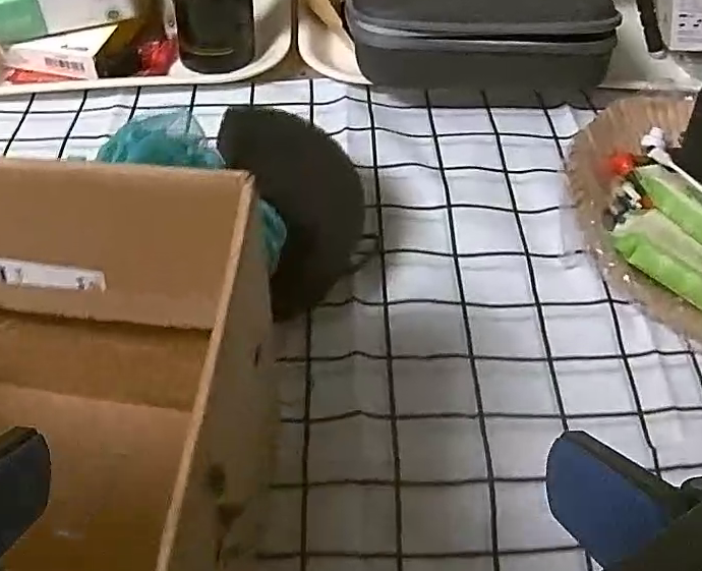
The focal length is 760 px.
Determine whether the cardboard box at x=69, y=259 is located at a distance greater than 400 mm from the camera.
No
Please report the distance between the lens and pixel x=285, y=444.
It's about 39 cm away.
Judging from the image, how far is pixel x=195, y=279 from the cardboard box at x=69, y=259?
Straight line: 6 cm.
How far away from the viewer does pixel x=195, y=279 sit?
It's roughly 31 cm from the lens.
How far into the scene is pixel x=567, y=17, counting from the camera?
52 cm or so.
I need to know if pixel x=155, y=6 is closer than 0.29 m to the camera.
No
